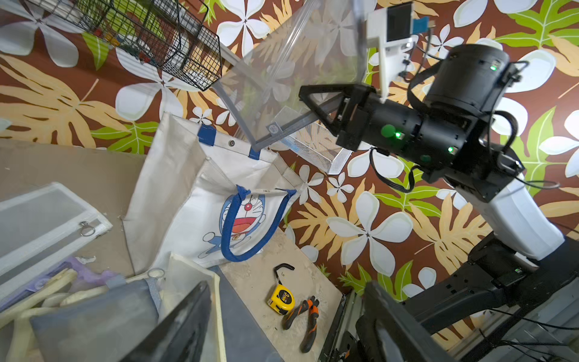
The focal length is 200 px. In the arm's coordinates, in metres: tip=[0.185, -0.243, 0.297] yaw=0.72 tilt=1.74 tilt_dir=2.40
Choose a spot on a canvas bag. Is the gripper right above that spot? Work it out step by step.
Canvas bag: pixel (175, 187)
Spot straight below the gripper: below the image
Offset right in the image ≈ -0.144 m
Offset up in the image ≈ 0.255 m
Image right, in the arm's axes = (cos(yaw), sin(yaw)) = (cos(0.72), sin(0.72)) = (0.752, 0.659)
Image up, in the arm's axes = (-sin(yaw), cos(yaw)) = (-0.659, 0.752)
Move = offset right · image right + offset up · image up = -0.144 · (0.752, 0.659) + 0.255 · (-0.659, 0.752) = (-0.276, 0.097) m
New position = tip + move = (0.185, -0.243) + (-0.276, 0.097) = (-0.091, -0.146) m
Length of the move = √((-0.276)² + 0.097²) = 0.293 m
Lined up (within 0.02 m)? 0.293 ≥ 0.02, so no
